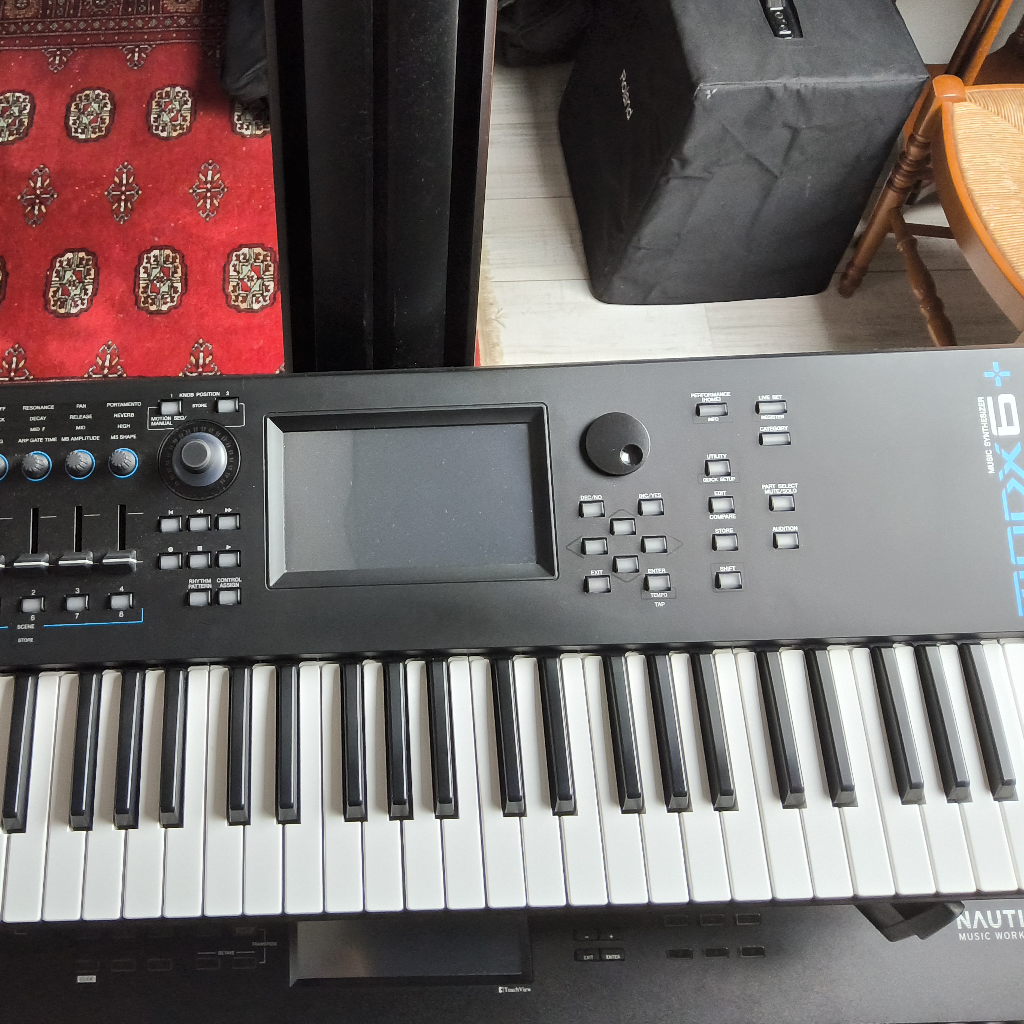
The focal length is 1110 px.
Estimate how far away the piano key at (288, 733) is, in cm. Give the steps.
Edge pixels: (287, 662), (287, 823)
Real span ≈ 9.8 cm
Span in pixels = 823 − 662 = 161 px
Depth = focal length × real span / span in pixels = 1110 × 9.8 / 161 = 67.6 cm
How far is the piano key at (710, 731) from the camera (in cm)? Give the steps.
Edge pixels: (700, 651), (725, 810)
Real span ≈ 9.7 cm
Span in pixels = √((725 − 700)² + (810 − 651)²) = 161 px
Depth = focal length × real span / span in pixels = 1110 × 9.7 / 161 = 66.9 cm
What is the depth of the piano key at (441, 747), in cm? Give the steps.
Edge pixels: (437, 658), (446, 818)
Real span ≈ 9.7 cm
Span in pixels = √((446 − 437)² + (818 − 658)²) = 160 px
Depth = focal length × real span / span in pixels = 1110 × 9.7 / 160 = 67.3 cm
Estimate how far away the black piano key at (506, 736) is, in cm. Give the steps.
Edge pixels: (501, 657), (514, 815)
Real span ≈ 9.6 cm
Span in pixels = √((514 − 501)² + (815 − 657)²) = 159 px
Depth = focal length × real span / span in pixels = 1110 × 9.6 / 159 = 67.0 cm
